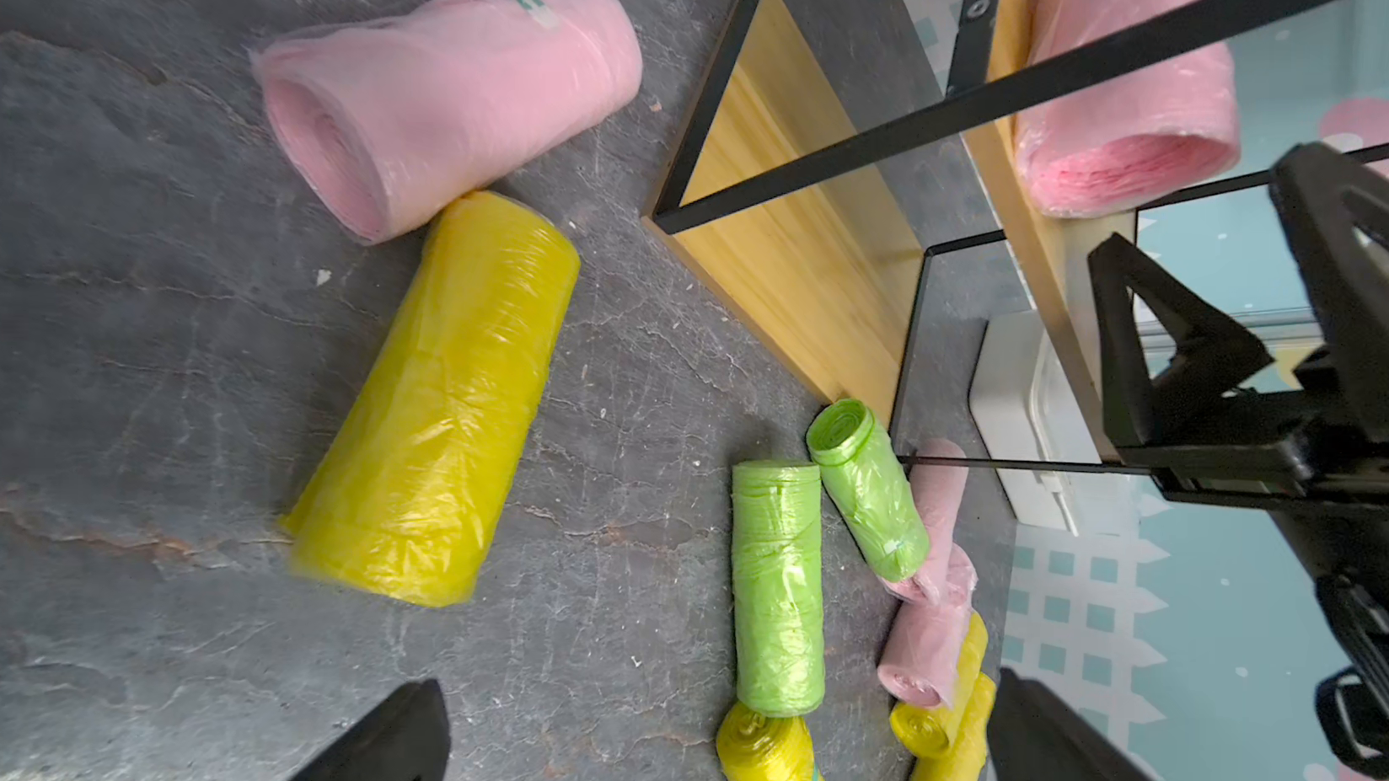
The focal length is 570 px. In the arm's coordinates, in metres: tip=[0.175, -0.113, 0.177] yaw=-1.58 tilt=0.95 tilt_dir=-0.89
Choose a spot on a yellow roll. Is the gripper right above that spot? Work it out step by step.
Yellow roll: at (391, 521)
Spot straight below the gripper: (428, 592)
Gap right in the picture ≈ -0.011 m
Gap up in the picture ≈ 0.022 m
Picture right, in the arm's axes = (cos(yaw), sin(yaw)) = (cos(-1.58), sin(-1.58)) = (-0.009, -1.000)
Picture up, in the arm's axes = (-sin(yaw), cos(yaw)) = (1.000, -0.009)
Move = gap right · picture right + gap up · picture up = -0.011 · (-0.009, -1.000) + 0.022 · (1.000, -0.009) = (0.022, 0.011) m
Goal = tip + move = (0.175, -0.113) + (0.022, 0.011) = (0.197, -0.102) m
Length of the move = √(0.022² + 0.011²) = 0.025 m
Lined up (within 0.02 m)? 0.025 ≥ 0.02, so no
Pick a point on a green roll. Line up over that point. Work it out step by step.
Green roll: at (779, 640)
Spot straight below the gripper: (428, 592)
Gap right in the picture ≈ 0.193 m
Gap up in the picture ≈ -0.059 m
Picture right, in the arm's axes = (cos(yaw), sin(yaw)) = (cos(-1.58), sin(-1.58)) = (-0.009, -1.000)
Picture up, in the arm's axes = (-sin(yaw), cos(yaw)) = (1.000, -0.009)
Move = gap right · picture right + gap up · picture up = 0.193 · (-0.009, -1.000) + (-0.059) · (1.000, -0.009) = (-0.061, -0.192) m
Goal = tip + move = (0.175, -0.113) + (-0.061, -0.192) = (0.114, -0.305) m
Length of the move = √((-0.061)² + (-0.192)²) = 0.201 m
Lined up before moving (within 0.02 m)? 0.201 ≥ 0.02, so no
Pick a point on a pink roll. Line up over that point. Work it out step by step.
Pink roll: at (408, 107)
Spot straight below the gripper: (428, 592)
Gap right in the picture ≈ -0.013 m
Gap up in the picture ≈ 0.141 m
Picture right, in the arm's axes = (cos(yaw), sin(yaw)) = (cos(-1.58), sin(-1.58)) = (-0.009, -1.000)
Picture up, in the arm's axes = (-sin(yaw), cos(yaw)) = (1.000, -0.009)
Move = gap right · picture right + gap up · picture up = -0.013 · (-0.009, -1.000) + 0.141 · (1.000, -0.009) = (0.141, 0.012) m
Goal = tip + move = (0.175, -0.113) + (0.141, 0.012) = (0.316, -0.101) m
Length of the move = √(0.141² + 0.012²) = 0.142 m
Lined up before moving (within 0.02 m)? 0.142 ≥ 0.02, so no
